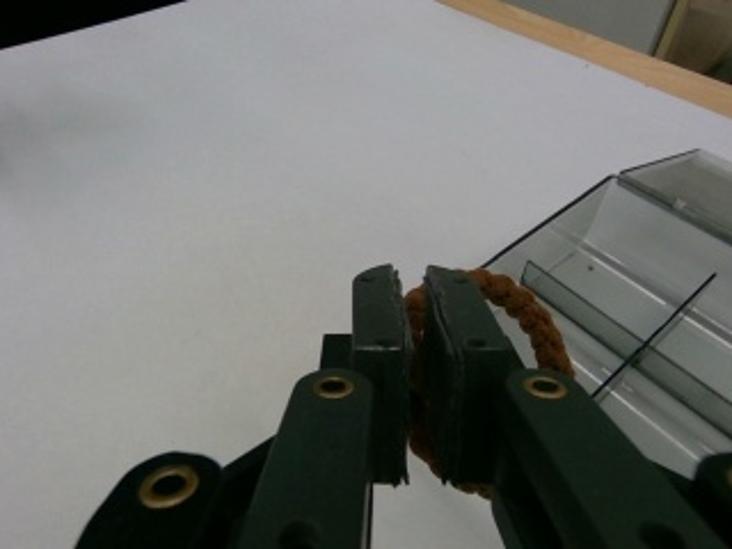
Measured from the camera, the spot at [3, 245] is 277 mm away.
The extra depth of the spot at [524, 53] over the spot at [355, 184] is 114 mm.
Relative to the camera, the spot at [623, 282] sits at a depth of 250 mm.
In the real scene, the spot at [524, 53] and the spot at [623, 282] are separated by 258 mm, point to point.
